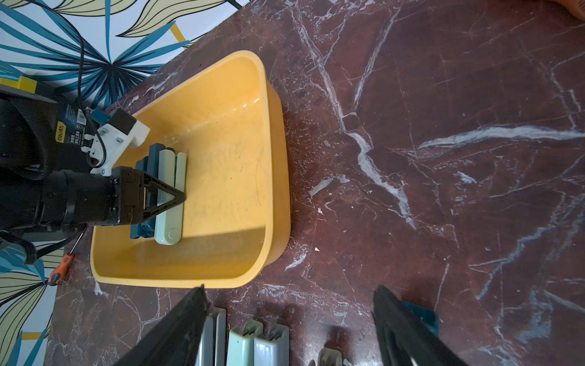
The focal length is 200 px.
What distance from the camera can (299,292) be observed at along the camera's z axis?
23.4cm

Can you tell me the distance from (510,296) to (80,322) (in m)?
0.724

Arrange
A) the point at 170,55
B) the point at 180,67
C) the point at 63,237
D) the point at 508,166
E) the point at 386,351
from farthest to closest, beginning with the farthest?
1. the point at 170,55
2. the point at 180,67
3. the point at 63,237
4. the point at 508,166
5. the point at 386,351

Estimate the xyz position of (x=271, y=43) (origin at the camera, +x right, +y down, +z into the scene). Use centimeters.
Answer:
(-2.6, -20.2, 32.8)

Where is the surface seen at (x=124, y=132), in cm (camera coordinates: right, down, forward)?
(-22.6, -6.1, 28.5)

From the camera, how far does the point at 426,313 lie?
0.173 meters

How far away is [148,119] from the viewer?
1.161 feet

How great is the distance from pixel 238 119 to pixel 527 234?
33.9 centimetres

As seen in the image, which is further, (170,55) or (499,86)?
(170,55)

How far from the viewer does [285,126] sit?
28.6 cm

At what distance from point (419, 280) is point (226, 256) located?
0.226 meters

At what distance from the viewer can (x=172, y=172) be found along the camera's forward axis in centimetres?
34.3

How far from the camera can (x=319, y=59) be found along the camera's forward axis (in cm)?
27.9

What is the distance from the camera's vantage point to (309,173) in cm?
25.5

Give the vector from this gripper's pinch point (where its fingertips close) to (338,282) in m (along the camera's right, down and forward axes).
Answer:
(0.054, 0.050, 0.121)

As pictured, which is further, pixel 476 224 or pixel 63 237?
pixel 63 237

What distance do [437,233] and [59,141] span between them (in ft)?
2.601

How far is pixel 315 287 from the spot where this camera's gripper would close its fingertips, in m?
0.148

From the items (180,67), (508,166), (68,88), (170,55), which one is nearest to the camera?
(508,166)

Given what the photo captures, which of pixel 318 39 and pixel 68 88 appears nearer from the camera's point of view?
pixel 318 39

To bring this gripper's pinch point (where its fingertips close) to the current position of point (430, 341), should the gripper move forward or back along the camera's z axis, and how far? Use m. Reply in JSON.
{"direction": "back", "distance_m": 0.032}

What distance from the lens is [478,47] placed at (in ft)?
0.641

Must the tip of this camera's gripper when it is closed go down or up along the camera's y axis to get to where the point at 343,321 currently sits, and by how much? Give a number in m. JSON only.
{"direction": "down", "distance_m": 0.083}

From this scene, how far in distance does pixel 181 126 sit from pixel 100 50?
1.054 ft

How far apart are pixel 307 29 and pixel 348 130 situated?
0.543 feet

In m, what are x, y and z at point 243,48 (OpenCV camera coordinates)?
(-0.077, -0.214, 0.359)

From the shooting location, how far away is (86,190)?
0.777 ft
